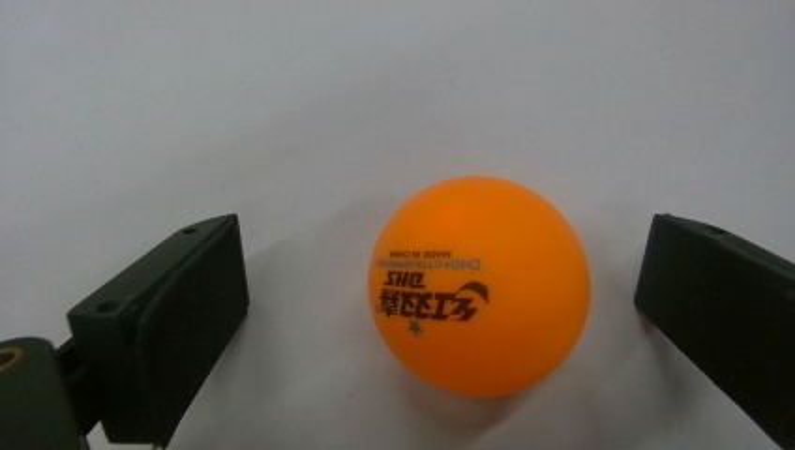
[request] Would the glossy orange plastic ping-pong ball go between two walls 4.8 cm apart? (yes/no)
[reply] Yes.
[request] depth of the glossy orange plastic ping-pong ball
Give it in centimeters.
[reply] 5.9
